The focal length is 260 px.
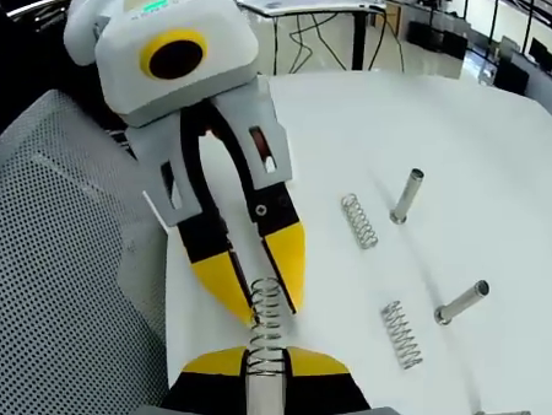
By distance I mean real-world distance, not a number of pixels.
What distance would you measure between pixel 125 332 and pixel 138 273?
5.8cm

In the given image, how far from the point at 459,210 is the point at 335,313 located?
18.3 cm

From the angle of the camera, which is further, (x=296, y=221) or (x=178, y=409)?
(x=296, y=221)

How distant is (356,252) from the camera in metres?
0.210

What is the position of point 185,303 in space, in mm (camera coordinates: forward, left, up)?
(190, 72, -77)

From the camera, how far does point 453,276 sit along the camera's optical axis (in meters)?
0.185

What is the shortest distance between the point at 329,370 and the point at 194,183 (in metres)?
0.108

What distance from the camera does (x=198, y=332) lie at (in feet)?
0.570

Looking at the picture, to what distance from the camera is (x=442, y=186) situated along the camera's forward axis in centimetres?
25.7

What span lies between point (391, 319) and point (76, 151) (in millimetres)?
292

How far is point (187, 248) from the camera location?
0.411 feet

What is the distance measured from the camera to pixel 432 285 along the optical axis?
0.183 meters

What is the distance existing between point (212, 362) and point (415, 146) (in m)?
0.333

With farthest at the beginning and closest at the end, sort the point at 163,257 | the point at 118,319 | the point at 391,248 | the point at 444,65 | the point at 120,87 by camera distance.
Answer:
1. the point at 444,65
2. the point at 163,257
3. the point at 391,248
4. the point at 118,319
5. the point at 120,87

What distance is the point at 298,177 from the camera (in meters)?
0.274

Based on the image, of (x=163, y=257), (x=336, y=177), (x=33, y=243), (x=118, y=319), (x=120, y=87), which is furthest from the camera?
(x=336, y=177)

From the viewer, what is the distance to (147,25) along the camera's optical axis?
2.62 inches

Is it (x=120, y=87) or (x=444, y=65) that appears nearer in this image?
(x=120, y=87)

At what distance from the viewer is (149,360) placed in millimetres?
169

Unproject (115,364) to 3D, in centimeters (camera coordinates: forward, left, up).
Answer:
(13.9, 11.8, -11.3)

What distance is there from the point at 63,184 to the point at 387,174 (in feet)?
1.019

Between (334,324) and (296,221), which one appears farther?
(334,324)

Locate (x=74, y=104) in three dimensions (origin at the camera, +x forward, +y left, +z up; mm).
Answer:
(171, 179, 101)
